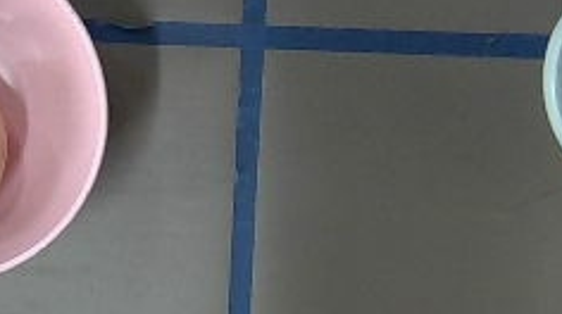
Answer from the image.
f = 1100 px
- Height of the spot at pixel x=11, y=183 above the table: 1.6 cm
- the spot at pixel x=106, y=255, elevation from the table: 0.0 cm
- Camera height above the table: 46.9 cm
